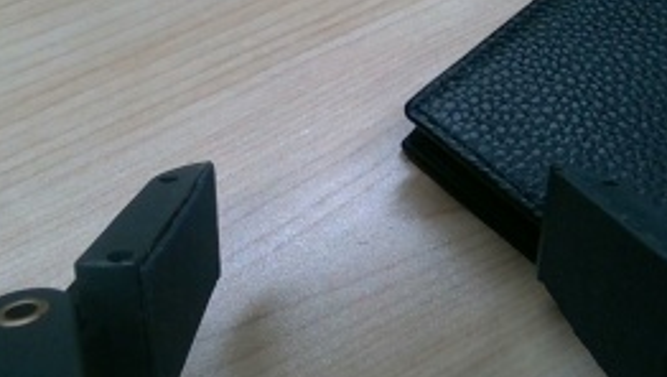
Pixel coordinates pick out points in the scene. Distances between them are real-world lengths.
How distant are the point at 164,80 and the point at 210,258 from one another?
0.235 feet

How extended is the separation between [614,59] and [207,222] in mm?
101

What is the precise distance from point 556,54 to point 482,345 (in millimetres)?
69

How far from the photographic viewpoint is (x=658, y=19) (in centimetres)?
13.5

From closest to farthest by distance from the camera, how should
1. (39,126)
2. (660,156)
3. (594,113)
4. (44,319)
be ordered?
(44,319)
(660,156)
(594,113)
(39,126)

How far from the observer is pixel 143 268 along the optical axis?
69 mm

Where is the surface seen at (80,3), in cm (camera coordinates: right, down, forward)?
(-7.6, -5.6, 16.4)

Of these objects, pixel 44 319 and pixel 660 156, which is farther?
pixel 660 156

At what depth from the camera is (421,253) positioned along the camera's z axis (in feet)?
0.40

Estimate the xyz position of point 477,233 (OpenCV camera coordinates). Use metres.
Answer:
(0.032, 0.010, 0.125)

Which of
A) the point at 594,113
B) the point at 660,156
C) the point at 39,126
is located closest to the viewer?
the point at 660,156

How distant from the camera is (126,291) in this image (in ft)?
0.22

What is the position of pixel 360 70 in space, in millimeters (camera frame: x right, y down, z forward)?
(7, -32, 148)

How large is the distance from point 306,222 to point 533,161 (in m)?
0.05

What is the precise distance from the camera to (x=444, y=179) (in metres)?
0.13

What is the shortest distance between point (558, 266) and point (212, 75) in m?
0.10

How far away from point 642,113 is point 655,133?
1.9cm

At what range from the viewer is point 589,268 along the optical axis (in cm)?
8.2

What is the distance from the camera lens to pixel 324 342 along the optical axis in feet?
0.38

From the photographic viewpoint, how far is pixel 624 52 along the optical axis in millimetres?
130

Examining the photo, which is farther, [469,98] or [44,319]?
[469,98]

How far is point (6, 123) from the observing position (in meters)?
0.14

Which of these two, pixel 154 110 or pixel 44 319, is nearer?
pixel 44 319
